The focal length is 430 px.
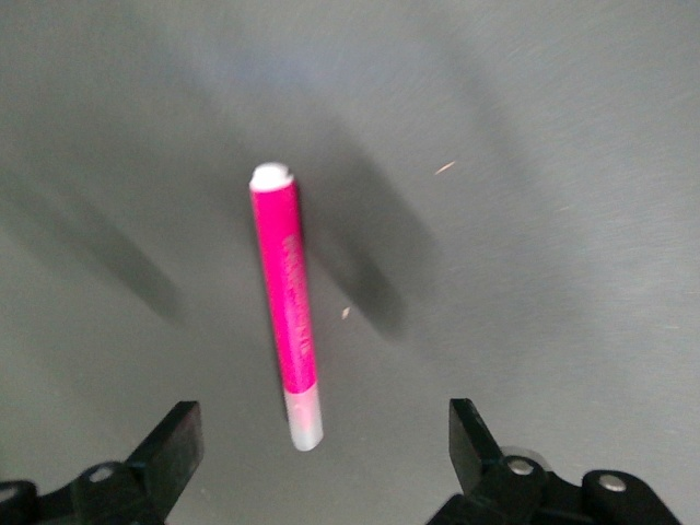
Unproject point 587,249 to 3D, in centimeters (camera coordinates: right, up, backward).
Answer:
(8.6, 0.6, -15.5)

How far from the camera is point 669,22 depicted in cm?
12.3

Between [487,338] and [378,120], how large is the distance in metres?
0.098

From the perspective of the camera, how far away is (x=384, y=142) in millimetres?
146

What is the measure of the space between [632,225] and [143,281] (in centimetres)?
19.3

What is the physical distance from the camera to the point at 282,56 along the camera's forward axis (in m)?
0.137

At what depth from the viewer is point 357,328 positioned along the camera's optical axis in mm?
181

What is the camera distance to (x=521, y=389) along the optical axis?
18.5 cm

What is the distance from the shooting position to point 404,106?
140 mm

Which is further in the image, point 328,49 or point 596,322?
point 596,322

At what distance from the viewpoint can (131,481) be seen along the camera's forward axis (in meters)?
0.104

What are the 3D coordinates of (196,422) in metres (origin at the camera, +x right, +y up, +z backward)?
(-0.055, -0.054, -0.147)

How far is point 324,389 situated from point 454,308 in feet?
0.237

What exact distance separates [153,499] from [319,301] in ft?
0.293

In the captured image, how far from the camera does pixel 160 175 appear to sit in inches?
6.28

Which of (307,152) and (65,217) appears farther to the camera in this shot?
(65,217)

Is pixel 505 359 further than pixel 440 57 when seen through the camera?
Yes
